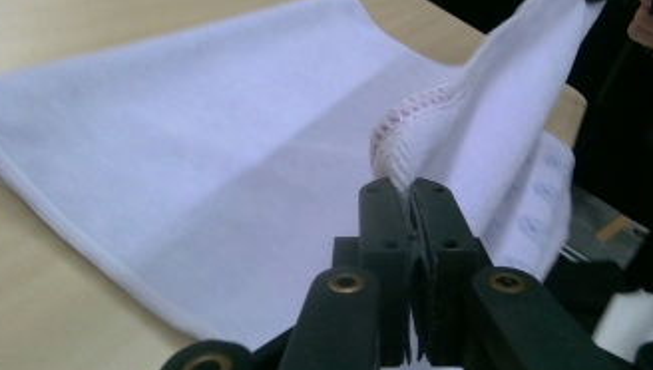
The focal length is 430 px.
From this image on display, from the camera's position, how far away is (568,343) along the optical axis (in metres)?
0.054

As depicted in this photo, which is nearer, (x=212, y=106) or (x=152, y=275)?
(x=152, y=275)

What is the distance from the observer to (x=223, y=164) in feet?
0.883

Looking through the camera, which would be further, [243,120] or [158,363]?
[243,120]

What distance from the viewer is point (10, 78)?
0.265 metres

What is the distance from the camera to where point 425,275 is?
0.263 feet

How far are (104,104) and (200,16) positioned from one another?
0.475 feet

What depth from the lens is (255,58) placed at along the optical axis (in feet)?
1.177

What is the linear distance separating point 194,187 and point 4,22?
0.179m

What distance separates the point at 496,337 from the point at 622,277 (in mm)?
380

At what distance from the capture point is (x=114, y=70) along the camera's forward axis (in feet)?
0.975

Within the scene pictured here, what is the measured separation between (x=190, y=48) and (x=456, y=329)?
32.2cm

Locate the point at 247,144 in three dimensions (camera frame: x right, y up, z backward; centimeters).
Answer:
(-5.1, 2.7, -28.7)

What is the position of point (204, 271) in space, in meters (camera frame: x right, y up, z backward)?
(-0.059, -0.042, -0.216)

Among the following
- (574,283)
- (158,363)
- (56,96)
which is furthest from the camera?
(574,283)

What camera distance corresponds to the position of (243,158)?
27.8 cm

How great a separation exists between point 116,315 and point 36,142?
11.2 centimetres

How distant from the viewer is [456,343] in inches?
3.03

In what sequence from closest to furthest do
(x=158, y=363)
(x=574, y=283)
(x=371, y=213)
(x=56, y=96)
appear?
(x=371, y=213) → (x=158, y=363) → (x=56, y=96) → (x=574, y=283)

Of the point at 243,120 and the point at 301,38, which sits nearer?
the point at 243,120

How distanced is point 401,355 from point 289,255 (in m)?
0.162

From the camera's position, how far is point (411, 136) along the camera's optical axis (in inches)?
4.68

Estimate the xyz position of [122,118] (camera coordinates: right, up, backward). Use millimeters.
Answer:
(-122, 40, -270)
